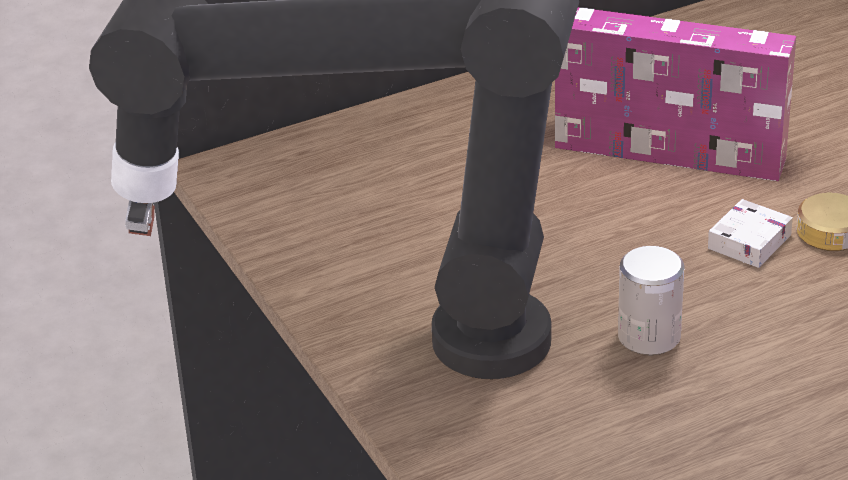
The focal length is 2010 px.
[request] Quick check: the can at (650, 300) wider than 0.54 ft? Yes or no?
[reply] No.
